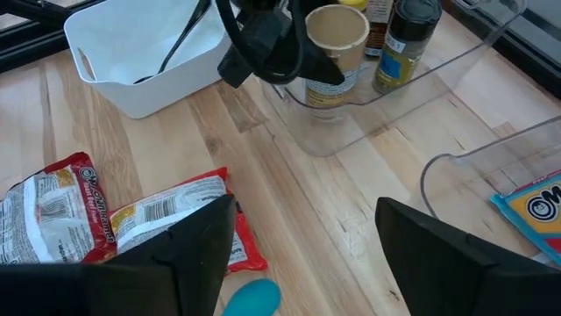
Comparing the point at [487, 178] and the point at [59, 92], the more distant object is the point at [59, 92].
Comparing the point at [494, 285] and the point at [114, 87], the more distant object is the point at [114, 87].
Comparing the point at [277, 279] and the point at [200, 36], the more distant object is the point at [200, 36].
The Euclidean distance from the point at [200, 36] to the point at [494, 285] measures 44.4 cm.
The point at [308, 13] sits 27.8 cm from the camera.
The actual distance between the point at [487, 178] and the point at [114, 87] is close to 42.4 cm.
